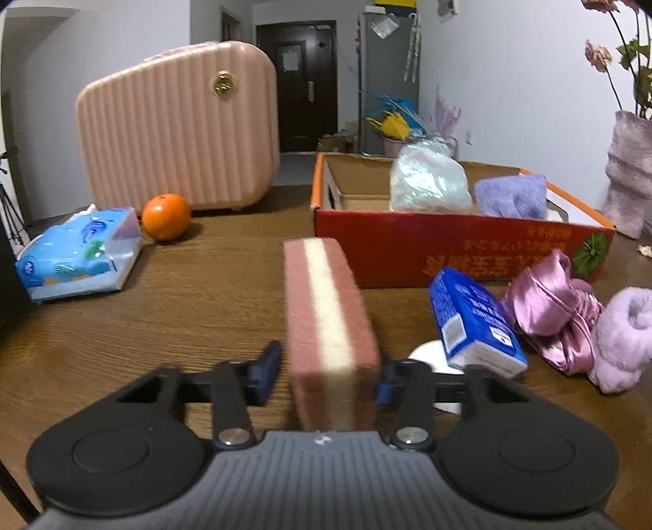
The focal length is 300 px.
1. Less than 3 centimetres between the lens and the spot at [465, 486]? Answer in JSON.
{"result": false}
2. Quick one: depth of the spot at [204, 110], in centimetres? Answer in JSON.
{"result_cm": 31.7}
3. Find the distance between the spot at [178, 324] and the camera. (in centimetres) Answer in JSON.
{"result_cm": 21.8}
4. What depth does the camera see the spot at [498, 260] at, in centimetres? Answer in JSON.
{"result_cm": 23.3}
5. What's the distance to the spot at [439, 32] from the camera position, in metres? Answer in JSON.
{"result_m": 1.657}
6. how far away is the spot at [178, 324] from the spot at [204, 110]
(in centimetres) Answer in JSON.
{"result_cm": 26.3}
